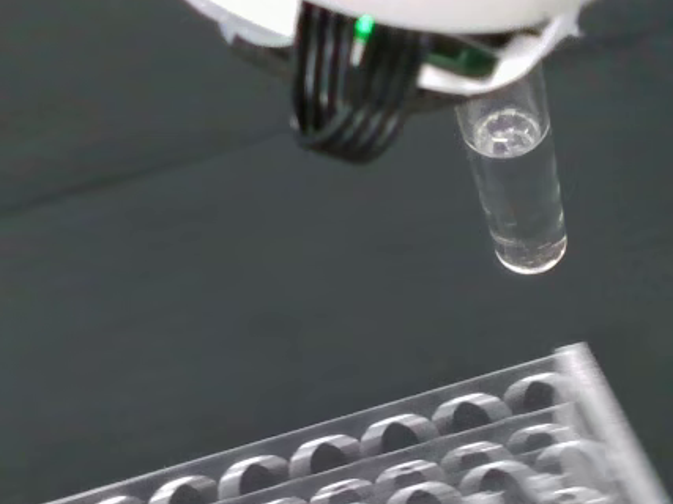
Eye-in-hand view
**Question:** depth of the spot at (475, 473)
[cm] Number only.
**Answer:** 37

**Question:** Which of the spot at (298, 366) and the spot at (580, 70) is the camera farther from?
**Answer:** spot at (580, 70)

**Question:** Would you say the spot at (670, 27) lies more than 100 cm from where the camera is?
**Answer:** No

**Question:** How far does the spot at (314, 163) lie from the point of view of this shot, in cm? Number only.
**Answer:** 48

**Question:** What depth would a depth sensor at the camera report for the spot at (293, 248), in cm? Number only.
**Answer:** 45

**Question:** Determine the distance from the spot at (293, 248) to the spot at (670, 27). [cm] Number only.
**Answer:** 22

**Question:** Could you estimate how far the spot at (621, 159) is from the camera, in cm? Number only.
**Answer:** 45

**Question:** Measure how far the spot at (475, 473) and the spot at (314, 163) are from each other. [cm] Number only.
**Answer:** 18

